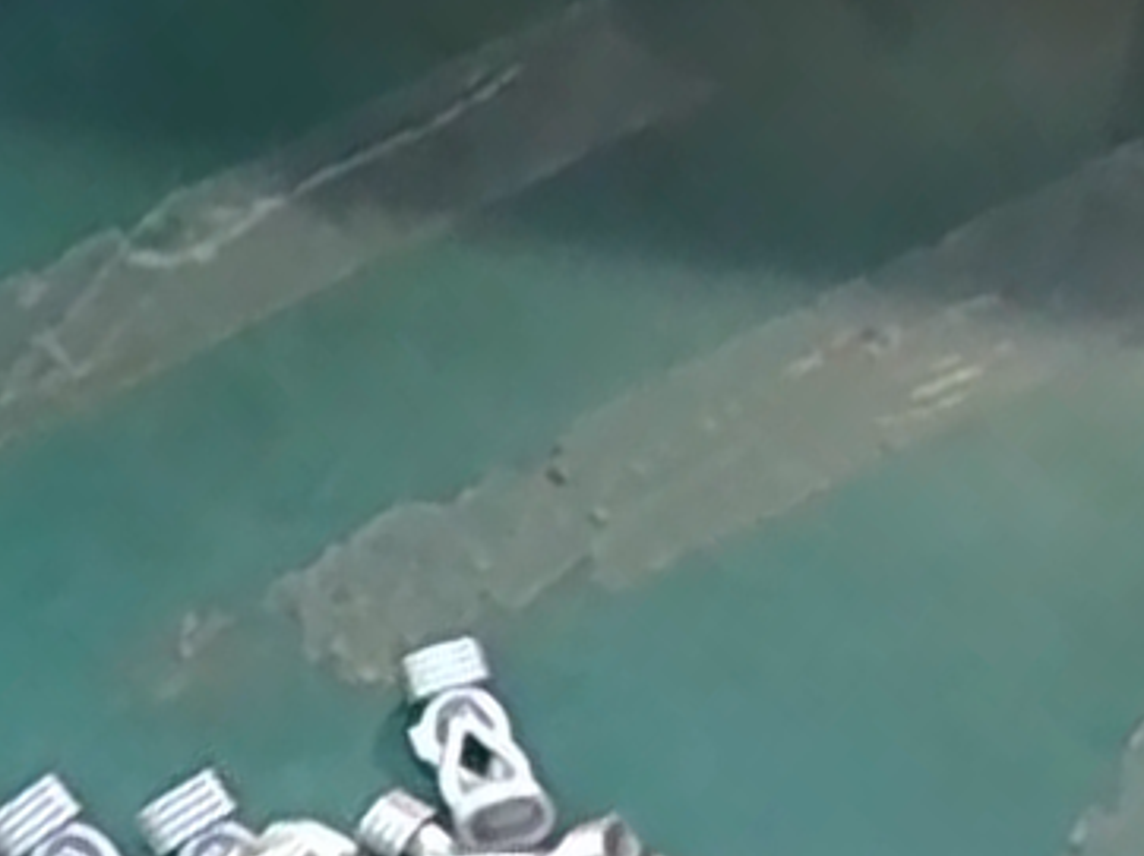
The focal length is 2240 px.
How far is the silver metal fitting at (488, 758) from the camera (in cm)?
37.7
